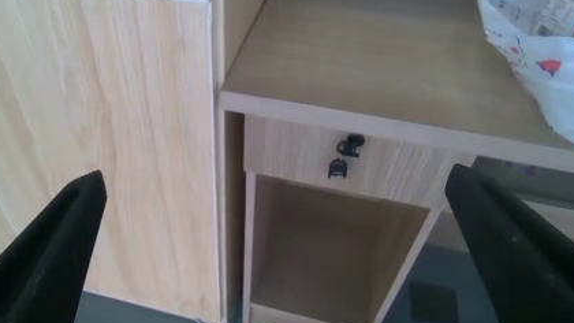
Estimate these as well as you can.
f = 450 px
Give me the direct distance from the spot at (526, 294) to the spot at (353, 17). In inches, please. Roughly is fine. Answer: 24 in
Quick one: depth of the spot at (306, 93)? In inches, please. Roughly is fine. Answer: 21 in
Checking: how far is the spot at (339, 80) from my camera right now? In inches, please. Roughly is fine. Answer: 22 in
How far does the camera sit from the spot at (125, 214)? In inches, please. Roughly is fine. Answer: 28 in
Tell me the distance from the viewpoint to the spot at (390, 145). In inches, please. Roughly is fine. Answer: 22 in
